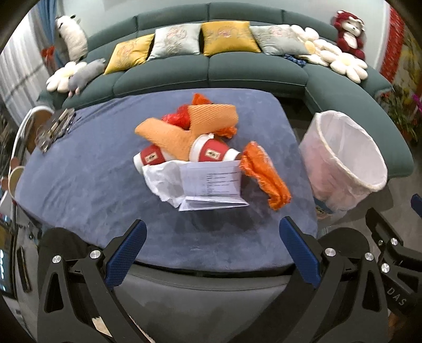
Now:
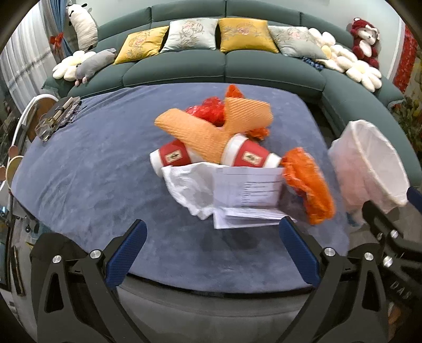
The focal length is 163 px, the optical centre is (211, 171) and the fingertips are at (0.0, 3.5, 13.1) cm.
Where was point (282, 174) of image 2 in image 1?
[238, 166]
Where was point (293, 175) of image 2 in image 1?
[246, 166]
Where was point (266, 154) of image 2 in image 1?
[225, 150]
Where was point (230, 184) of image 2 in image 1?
[194, 176]
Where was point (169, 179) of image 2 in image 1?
[146, 175]
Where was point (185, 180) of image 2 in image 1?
[159, 175]
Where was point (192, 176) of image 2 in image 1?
[165, 172]
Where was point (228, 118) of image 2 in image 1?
[193, 122]
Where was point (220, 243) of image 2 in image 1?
[190, 226]
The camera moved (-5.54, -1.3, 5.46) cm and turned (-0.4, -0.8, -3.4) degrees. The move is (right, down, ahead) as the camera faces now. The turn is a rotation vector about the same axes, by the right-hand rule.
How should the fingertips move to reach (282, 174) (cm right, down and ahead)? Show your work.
Same point in image 1: (238, 166)
Lens distortion: too large to triangulate
Depth by eye: about 23.6 cm
Right of the camera: about 11.0 cm
Down from the camera: about 0.5 cm
From the fingertips = (right, down, depth) - fingertips = (11.0, 0.5, 23.6) - (0.0, 3.5, 13.1) = (11.0, -3.0, 10.5) cm
Is that point where the fingertips would close? no
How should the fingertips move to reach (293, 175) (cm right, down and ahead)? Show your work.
Same point in image 1: (246, 166)
Lens distortion: too large to triangulate
Depth by eye: about 21.7 cm
Right of the camera: about 12.0 cm
Down from the camera: about 0.7 cm
From the fingertips = (right, down, depth) - fingertips = (12.0, 0.7, 21.7) - (0.0, 3.5, 13.1) = (12.0, -2.8, 8.6) cm
Is that point where the fingertips would close? no
